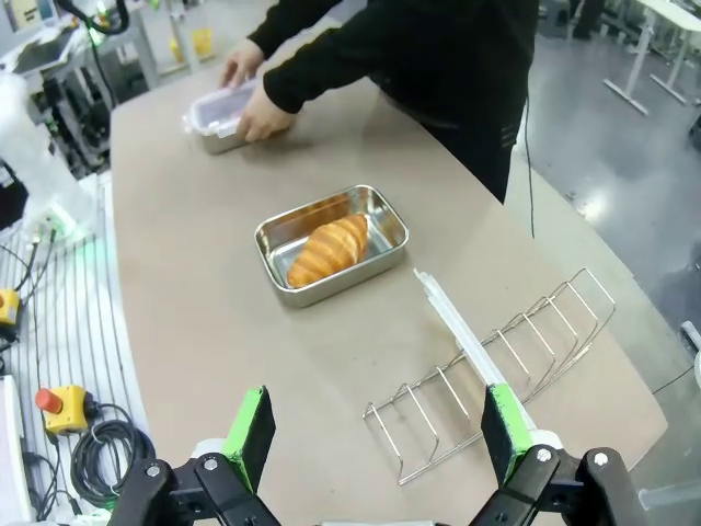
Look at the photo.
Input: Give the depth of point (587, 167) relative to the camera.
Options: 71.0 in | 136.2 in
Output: 71.0 in
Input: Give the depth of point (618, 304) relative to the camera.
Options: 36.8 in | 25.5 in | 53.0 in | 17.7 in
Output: 53.0 in
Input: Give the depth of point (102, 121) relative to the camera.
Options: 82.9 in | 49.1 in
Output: 82.9 in
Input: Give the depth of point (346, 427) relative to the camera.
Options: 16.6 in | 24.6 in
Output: 16.6 in
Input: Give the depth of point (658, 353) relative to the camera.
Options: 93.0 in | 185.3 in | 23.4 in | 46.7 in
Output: 46.7 in
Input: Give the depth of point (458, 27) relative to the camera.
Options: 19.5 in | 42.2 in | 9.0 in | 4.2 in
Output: 19.5 in
